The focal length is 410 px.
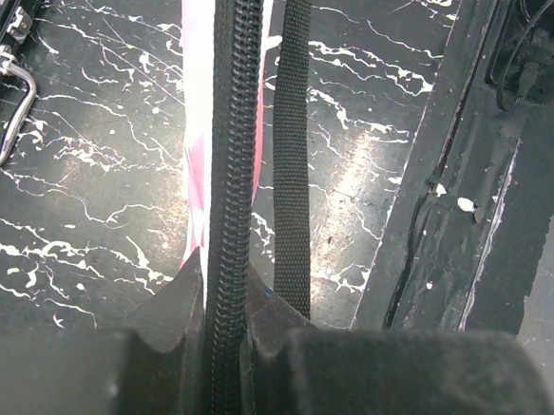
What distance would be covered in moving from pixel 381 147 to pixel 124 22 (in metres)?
0.295

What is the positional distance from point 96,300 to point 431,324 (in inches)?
12.88

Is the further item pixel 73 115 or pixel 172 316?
pixel 73 115

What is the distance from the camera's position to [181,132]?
0.407 metres

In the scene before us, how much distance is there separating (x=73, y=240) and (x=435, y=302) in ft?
1.182

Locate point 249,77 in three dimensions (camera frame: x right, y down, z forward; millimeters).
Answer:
(-5, -25, 80)

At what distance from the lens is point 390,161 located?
433 mm

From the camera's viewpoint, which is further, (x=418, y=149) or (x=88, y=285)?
(x=418, y=149)

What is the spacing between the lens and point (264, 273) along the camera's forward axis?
1.320 ft

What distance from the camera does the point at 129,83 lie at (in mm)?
405

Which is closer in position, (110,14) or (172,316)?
(172,316)

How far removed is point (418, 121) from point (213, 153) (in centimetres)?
40.2

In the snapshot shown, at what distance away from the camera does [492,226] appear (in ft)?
1.436

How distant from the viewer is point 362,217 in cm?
42.3

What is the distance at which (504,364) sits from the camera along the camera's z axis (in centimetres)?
3.4

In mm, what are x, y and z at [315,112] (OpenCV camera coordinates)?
(38, -97, 428)

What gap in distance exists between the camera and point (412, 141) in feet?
1.442

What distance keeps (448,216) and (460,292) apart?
77 mm

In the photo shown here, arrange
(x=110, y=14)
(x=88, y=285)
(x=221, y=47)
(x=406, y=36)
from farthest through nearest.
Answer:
(x=406, y=36), (x=110, y=14), (x=88, y=285), (x=221, y=47)

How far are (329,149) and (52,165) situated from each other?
0.277 metres

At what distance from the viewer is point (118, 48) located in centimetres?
40.8

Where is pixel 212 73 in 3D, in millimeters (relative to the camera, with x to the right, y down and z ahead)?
(-13, -26, 79)

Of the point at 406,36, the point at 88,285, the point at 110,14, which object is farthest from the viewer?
the point at 406,36
